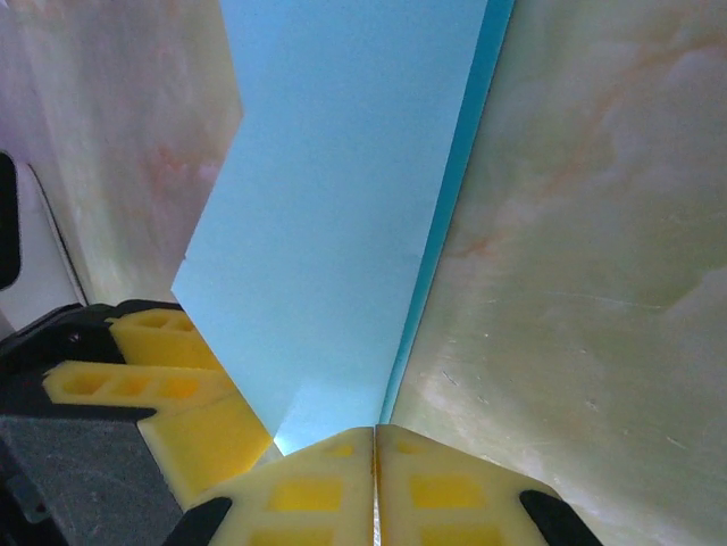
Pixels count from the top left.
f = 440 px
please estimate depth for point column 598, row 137 Maybe 6.6 cm.
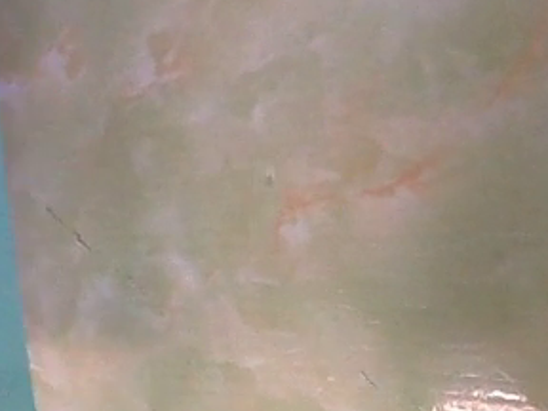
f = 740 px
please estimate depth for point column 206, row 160 Maybe 13.4 cm.
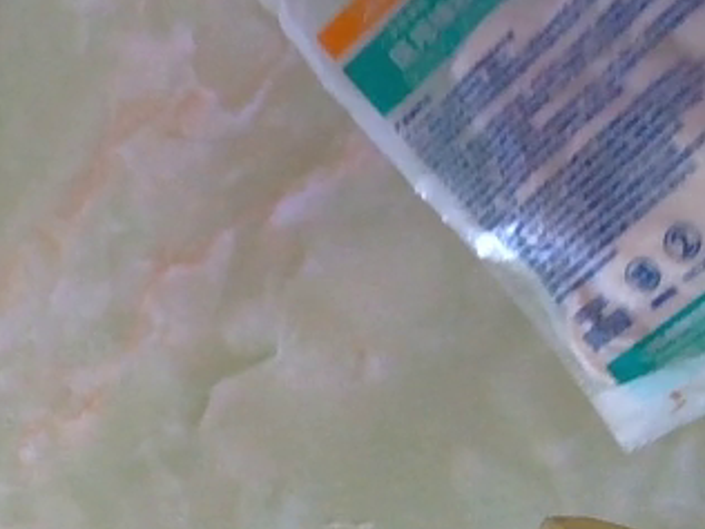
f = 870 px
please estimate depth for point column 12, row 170 Maybe 21.5 cm.
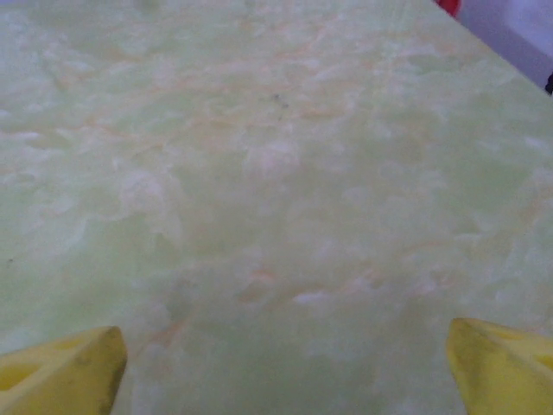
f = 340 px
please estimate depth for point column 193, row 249 Maybe 16.3 cm.
